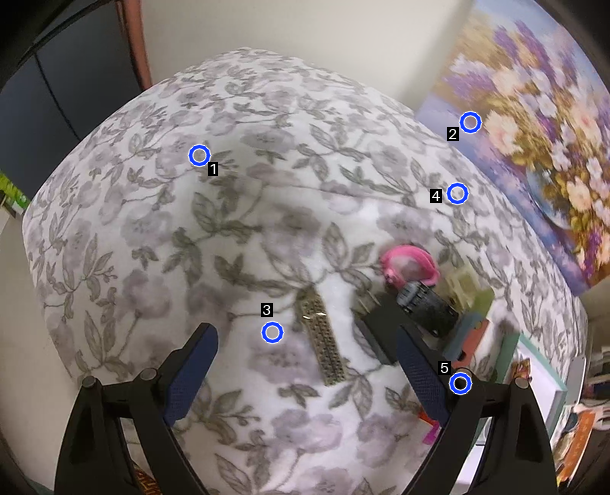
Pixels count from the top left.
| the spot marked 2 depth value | 28.3cm |
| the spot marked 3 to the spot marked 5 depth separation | 14.3cm |
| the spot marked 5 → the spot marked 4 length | 33.0cm |
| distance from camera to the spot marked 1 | 26.4cm |
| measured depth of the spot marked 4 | 29.4cm |
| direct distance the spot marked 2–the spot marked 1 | 45.0cm |
